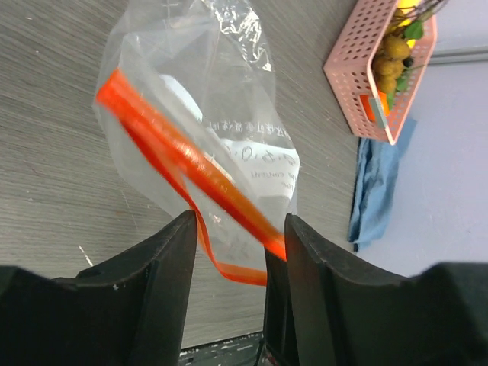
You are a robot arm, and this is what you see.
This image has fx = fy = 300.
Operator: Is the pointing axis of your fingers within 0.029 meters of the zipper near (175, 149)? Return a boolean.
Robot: False
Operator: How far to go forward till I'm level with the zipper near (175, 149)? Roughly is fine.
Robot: Approx. 1 centimeter.
